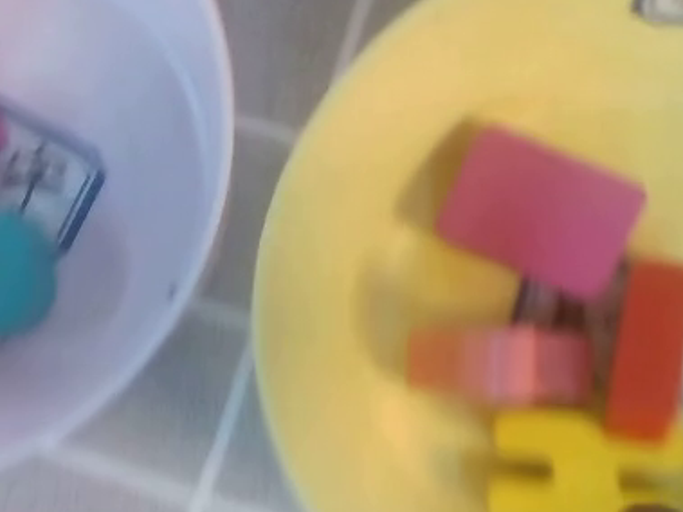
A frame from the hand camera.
Side to side, the width of the pinkish-red rectangle located at column 541, row 210 is about twenty-two millimetres.
The real-world length of the pinkish-red rectangle located at column 541, row 210 comes to approximately thirty-two millimetres.
Relative to the camera, the pinkish-red rectangle located at column 541, row 210 sits at a depth of one hundred ninety-seven millimetres.
